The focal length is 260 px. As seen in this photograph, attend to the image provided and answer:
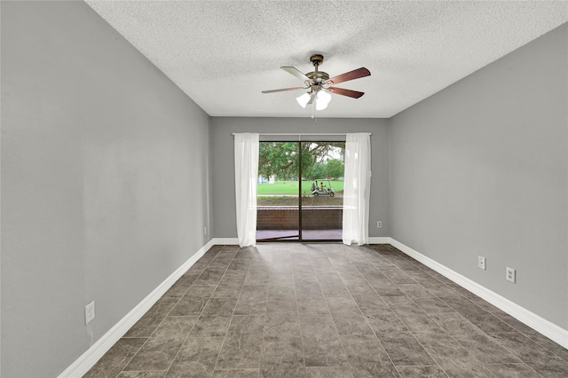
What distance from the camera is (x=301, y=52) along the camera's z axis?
2.34m

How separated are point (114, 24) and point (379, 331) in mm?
3178

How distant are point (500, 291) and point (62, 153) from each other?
3752mm

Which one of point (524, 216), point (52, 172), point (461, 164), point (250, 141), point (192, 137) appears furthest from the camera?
point (250, 141)

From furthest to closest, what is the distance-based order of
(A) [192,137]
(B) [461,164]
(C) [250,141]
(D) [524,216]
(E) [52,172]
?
(C) [250,141]
(A) [192,137]
(B) [461,164]
(D) [524,216]
(E) [52,172]

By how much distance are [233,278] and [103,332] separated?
1574 millimetres

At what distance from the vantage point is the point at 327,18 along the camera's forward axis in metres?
1.85

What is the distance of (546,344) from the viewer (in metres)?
1.94

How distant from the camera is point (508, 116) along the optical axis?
94.3 inches

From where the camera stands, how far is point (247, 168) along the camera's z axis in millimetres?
4691

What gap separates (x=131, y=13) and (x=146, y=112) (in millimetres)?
877

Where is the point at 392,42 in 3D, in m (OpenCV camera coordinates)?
(0.93, -1.25, 2.19)

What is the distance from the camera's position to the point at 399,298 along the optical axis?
106 inches

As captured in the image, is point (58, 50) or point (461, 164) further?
point (461, 164)

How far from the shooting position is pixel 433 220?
11.8 feet

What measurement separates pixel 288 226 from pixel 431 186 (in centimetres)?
384

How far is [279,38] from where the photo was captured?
2.11 m

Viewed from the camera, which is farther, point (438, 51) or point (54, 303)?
point (438, 51)

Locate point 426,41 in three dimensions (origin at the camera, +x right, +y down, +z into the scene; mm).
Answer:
(1202, -1247, 2166)

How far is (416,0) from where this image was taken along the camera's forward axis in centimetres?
167

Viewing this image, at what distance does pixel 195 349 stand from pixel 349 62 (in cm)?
285

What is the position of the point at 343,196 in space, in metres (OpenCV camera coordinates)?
(1.14, 0.14, 4.90)

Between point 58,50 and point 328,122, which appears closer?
point 58,50
